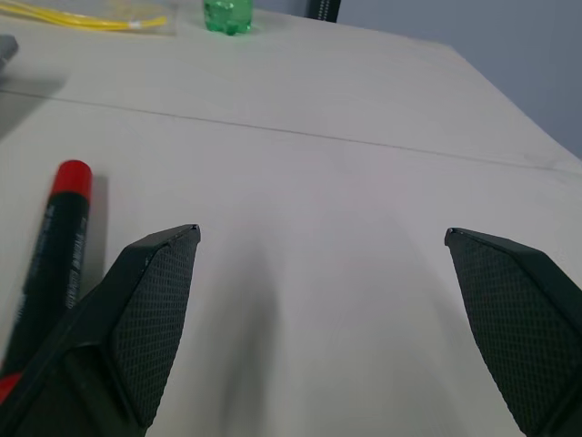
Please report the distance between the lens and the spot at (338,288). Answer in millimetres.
173

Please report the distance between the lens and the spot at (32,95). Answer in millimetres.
282

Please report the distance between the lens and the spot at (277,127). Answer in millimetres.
305

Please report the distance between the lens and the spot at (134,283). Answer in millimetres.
64

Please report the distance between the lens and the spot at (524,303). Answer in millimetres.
69

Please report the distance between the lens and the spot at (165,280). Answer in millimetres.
77

